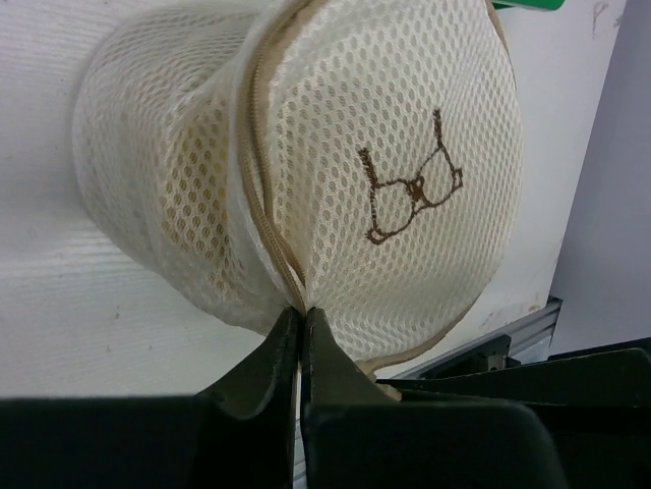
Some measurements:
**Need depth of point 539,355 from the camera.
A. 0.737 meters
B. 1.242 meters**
A

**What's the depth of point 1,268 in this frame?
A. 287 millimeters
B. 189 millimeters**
B

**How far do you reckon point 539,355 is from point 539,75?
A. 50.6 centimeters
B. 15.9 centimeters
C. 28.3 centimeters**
A

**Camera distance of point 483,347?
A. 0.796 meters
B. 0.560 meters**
B

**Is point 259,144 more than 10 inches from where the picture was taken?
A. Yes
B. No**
B

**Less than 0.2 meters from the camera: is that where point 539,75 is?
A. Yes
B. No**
B

